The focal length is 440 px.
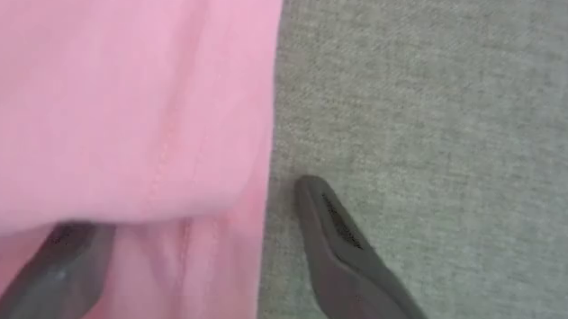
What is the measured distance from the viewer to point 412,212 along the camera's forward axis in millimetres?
106

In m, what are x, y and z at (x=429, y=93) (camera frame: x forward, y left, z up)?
(0.109, -0.032, 0.015)

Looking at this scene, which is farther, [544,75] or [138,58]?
[544,75]

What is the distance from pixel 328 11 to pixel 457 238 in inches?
2.30

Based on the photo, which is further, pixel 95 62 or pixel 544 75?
pixel 544 75

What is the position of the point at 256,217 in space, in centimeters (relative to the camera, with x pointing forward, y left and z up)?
(9.7, 0.6, -1.2)

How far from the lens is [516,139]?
113mm

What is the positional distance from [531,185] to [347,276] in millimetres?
56

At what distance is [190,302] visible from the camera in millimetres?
92

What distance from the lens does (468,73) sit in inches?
4.40

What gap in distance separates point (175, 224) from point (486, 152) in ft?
0.235

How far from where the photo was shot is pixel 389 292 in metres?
0.077

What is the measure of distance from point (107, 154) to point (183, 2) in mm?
40

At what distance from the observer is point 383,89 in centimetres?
10.7

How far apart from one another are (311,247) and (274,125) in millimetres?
28

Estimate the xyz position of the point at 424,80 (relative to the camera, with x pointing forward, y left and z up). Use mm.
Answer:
(109, -31, 18)

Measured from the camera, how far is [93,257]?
0.086 metres

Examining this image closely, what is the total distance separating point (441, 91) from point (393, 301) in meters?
0.054

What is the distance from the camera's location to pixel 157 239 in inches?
3.79

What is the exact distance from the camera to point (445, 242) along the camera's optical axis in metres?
0.107
